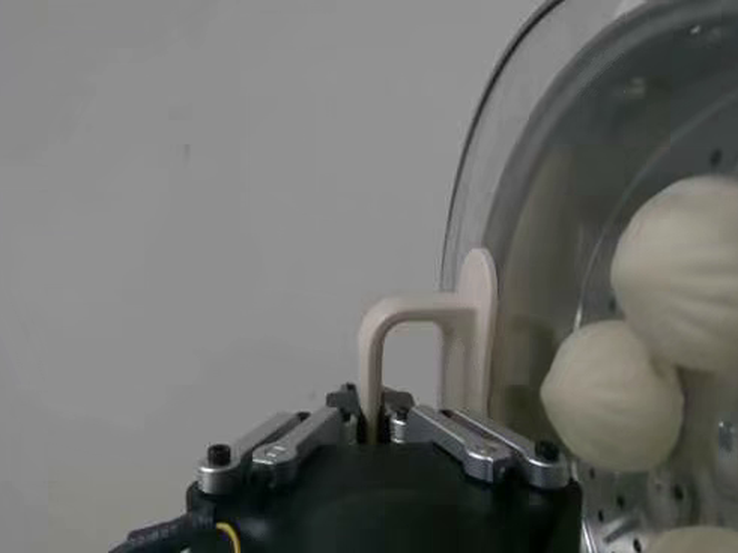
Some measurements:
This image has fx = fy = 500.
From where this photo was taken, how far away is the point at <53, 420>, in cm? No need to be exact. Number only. 47
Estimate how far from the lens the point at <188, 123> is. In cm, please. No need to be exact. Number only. 47
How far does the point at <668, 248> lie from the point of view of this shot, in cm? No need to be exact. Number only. 19
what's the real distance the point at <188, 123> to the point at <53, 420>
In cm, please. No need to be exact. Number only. 32
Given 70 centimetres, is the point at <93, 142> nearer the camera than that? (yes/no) yes
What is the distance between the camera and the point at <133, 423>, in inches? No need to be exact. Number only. 19
